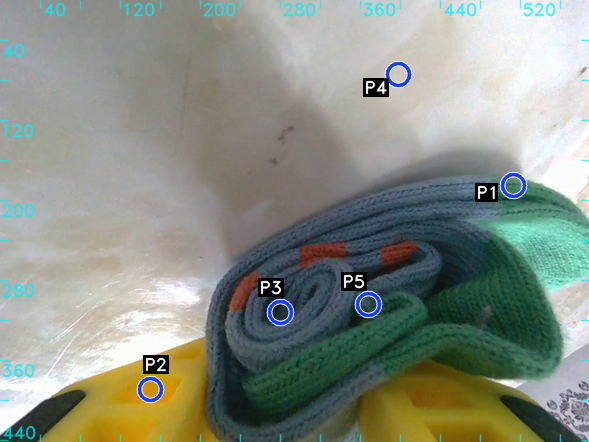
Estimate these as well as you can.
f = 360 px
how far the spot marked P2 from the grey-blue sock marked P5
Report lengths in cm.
Just about 4.7 cm.
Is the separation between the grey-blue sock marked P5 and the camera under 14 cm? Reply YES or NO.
YES
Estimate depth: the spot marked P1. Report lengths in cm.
It's 8.2 cm away.
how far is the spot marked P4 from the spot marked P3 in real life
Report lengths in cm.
approx 5.2 cm
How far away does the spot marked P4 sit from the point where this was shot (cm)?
6.7 cm.
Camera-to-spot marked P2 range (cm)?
It's roughly 7.2 cm from the lens.
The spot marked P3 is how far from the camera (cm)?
7.6 cm from the camera.
